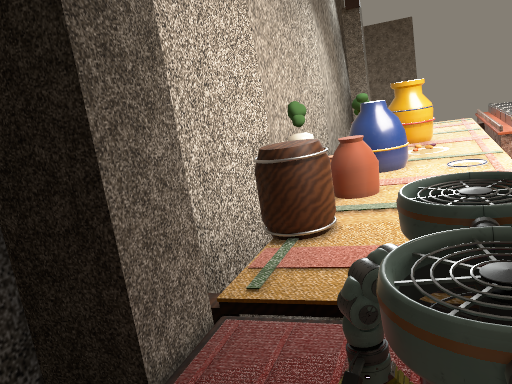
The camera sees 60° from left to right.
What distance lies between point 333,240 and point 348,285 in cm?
126.0

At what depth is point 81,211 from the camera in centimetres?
111.0

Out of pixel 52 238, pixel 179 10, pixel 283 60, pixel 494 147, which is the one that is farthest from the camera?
pixel 283 60

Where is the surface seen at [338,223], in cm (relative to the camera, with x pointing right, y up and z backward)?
(40.6, -15.5, -219.1)

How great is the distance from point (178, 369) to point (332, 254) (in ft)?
2.537

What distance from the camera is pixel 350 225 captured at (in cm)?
212.9

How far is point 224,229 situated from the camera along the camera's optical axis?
2745 millimetres

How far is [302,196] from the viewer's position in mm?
1958

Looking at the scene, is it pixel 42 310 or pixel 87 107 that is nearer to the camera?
pixel 87 107

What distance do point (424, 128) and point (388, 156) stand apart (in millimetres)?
1338

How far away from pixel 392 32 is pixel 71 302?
23.629 ft

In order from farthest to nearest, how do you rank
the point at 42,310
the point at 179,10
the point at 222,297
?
the point at 179,10
the point at 222,297
the point at 42,310

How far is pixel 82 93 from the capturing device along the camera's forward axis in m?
1.024

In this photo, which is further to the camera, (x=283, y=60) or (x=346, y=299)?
(x=283, y=60)

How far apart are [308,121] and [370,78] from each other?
3.247m

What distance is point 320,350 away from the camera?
3.966ft

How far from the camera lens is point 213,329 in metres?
1.451

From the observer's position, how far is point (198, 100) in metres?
2.553

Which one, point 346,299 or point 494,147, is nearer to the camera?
point 346,299

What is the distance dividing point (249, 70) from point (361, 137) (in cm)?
112.6

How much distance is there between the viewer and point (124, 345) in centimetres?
116.9

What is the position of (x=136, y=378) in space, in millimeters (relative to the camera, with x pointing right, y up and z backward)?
(-317, -495, -1183)

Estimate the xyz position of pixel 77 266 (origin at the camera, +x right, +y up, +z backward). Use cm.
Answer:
(-46.5, -19.4, -116.0)
